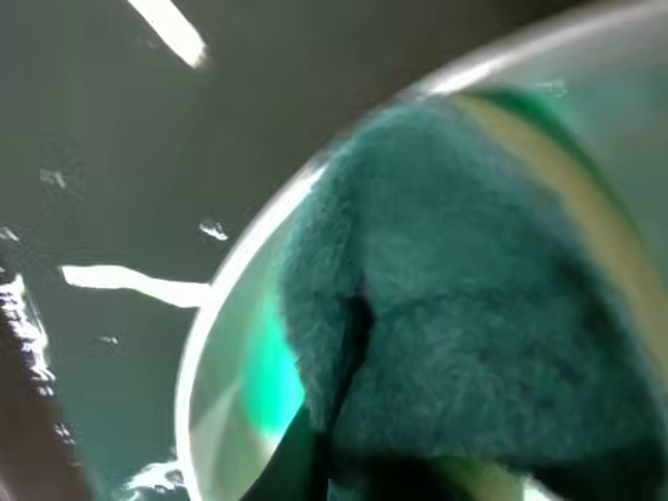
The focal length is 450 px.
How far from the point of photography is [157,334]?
0.352ft

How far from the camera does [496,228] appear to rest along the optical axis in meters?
0.064

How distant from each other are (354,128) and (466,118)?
19 millimetres

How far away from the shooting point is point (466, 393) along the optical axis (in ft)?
0.214

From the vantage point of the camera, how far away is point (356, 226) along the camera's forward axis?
6.5 cm

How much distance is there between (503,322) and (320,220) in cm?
3.1

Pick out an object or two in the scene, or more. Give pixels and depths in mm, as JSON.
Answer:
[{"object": "plate", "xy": [234, 405], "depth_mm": 102}, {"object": "sponge", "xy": [491, 306], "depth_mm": 65}]

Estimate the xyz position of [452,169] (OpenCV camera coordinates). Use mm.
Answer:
(17, -12, 64)

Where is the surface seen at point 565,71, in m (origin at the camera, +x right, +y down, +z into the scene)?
(0.036, -0.028, 0.068)

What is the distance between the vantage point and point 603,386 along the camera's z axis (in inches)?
2.58

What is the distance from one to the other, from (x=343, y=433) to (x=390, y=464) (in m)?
0.010

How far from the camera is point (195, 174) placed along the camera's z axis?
0.087 metres

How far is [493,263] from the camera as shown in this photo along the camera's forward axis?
64mm

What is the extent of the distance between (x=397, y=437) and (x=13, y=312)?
0.096 m

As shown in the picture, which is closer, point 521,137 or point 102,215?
point 521,137

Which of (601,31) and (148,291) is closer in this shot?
(601,31)

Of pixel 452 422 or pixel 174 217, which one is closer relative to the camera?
pixel 452 422

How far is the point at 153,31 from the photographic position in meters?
0.077
